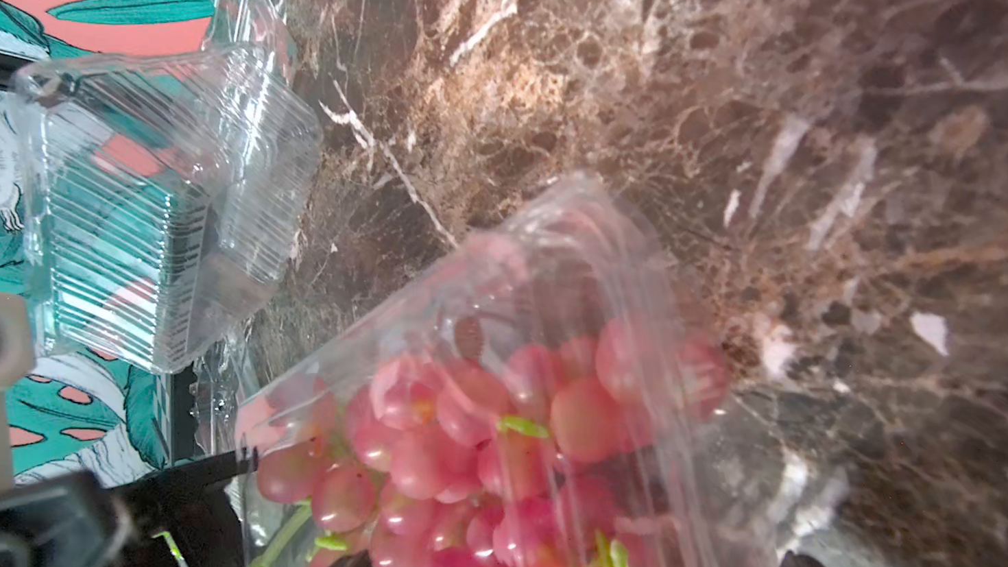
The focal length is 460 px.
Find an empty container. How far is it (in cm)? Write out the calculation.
Location: (161, 197)
Endpoints: (160, 57), (184, 365)
Apparent size = sqrt((184 - 160)^2 + (365 - 57)^2) = 309 px
Real size ≈ 15.6 cm
Distance = focal length * real size / apparent size = 460 * 15.6 / 309 = 23.2 cm
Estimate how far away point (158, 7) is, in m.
0.475
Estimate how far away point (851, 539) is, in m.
0.105
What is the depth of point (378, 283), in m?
0.247
